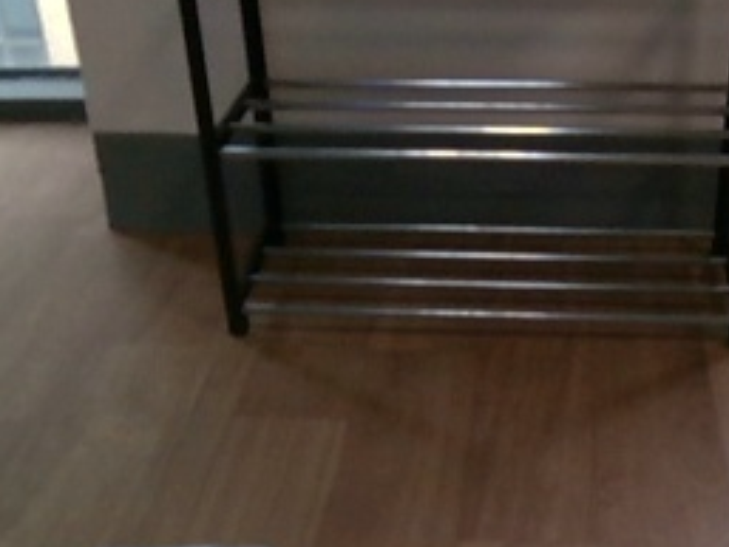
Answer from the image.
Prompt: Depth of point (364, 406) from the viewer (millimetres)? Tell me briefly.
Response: The z-distance from the camera to point (364, 406) is 985 mm.

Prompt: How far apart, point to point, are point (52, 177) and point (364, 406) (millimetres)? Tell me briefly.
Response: The distance separating point (52, 177) and point (364, 406) is roughly 673 mm.

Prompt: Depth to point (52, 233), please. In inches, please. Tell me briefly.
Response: From where the picture was taken, point (52, 233) is about 53 in away.

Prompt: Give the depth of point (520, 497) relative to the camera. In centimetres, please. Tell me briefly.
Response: Point (520, 497) sits 86 cm from the camera.

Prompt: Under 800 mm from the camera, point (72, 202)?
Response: no

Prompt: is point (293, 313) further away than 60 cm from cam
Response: yes

